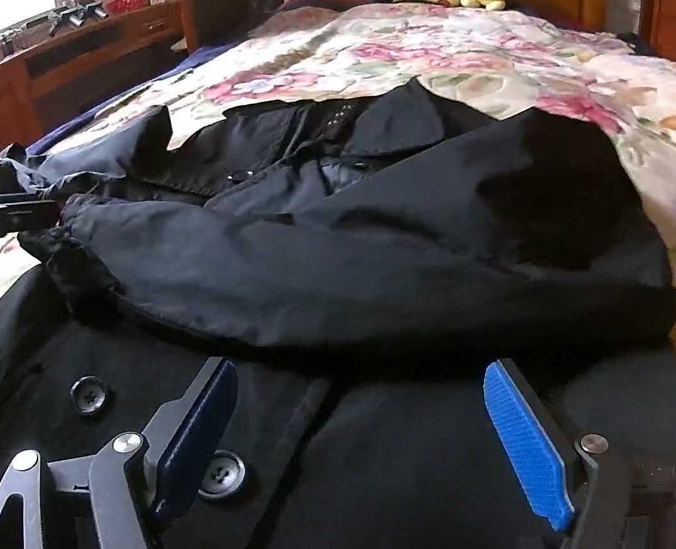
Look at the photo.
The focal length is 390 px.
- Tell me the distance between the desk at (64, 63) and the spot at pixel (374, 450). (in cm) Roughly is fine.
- approx 151 cm
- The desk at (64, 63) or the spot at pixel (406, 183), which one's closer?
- The spot at pixel (406, 183) is in front.
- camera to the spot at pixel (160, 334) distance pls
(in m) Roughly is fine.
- Roughly 0.19 m.
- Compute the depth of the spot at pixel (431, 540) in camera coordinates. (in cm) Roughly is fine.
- It's about 10 cm away.
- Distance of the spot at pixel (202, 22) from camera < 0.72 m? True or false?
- false
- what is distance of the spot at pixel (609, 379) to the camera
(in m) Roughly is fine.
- Depth: 0.13 m.
